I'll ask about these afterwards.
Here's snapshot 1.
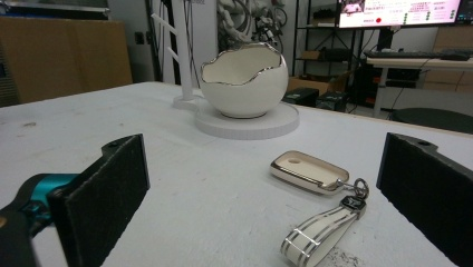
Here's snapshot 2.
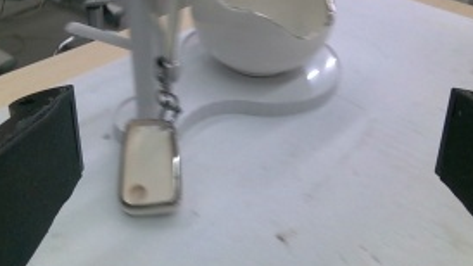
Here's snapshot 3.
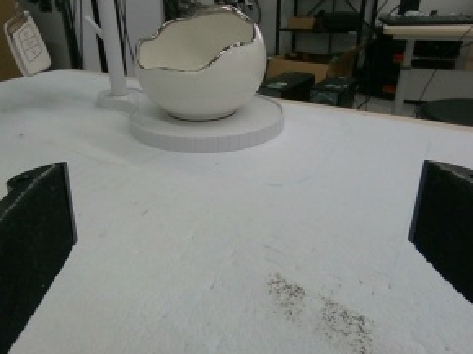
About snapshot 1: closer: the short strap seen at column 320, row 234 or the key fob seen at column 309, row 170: short strap
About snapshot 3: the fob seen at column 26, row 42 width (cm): 4
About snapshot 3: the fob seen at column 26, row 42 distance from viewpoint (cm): 39
